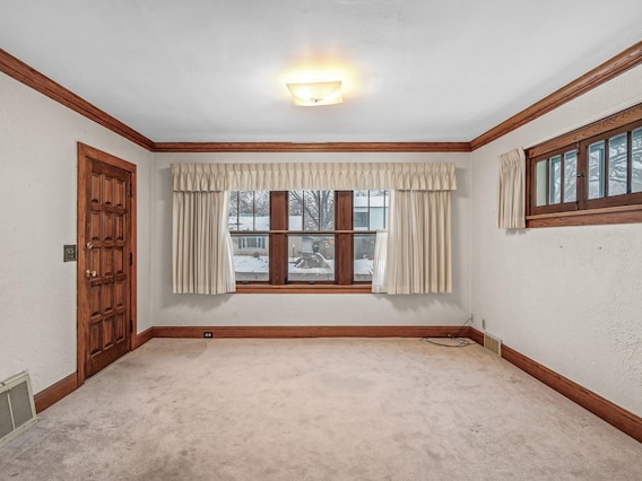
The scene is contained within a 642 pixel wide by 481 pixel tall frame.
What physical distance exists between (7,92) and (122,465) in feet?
8.28

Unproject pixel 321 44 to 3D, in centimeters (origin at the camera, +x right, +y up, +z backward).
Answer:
(0, 121, -237)

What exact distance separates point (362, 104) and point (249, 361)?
278 cm

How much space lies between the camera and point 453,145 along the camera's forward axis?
15.9 feet

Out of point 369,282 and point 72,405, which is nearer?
point 72,405

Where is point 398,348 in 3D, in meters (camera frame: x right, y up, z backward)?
(0.90, -1.25, -4.43)

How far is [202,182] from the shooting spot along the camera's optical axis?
478 centimetres

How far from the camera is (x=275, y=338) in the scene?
4896 mm

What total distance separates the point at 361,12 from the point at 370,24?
125 mm

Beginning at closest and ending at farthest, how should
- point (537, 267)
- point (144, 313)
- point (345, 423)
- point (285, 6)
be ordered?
1. point (285, 6)
2. point (345, 423)
3. point (537, 267)
4. point (144, 313)

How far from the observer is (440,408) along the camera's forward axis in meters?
2.91

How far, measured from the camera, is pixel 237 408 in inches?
115

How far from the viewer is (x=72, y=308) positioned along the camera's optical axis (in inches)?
129

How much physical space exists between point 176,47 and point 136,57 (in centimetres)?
34

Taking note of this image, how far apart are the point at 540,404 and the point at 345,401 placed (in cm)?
151

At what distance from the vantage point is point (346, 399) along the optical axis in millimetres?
3088

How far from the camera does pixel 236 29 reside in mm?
2204

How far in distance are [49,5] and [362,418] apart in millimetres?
3106

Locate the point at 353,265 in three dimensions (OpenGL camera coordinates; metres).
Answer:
(0.43, -0.34, -5.07)

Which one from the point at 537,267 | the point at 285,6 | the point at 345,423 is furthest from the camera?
the point at 537,267

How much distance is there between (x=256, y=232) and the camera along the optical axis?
16.5 feet

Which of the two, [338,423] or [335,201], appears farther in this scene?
[335,201]
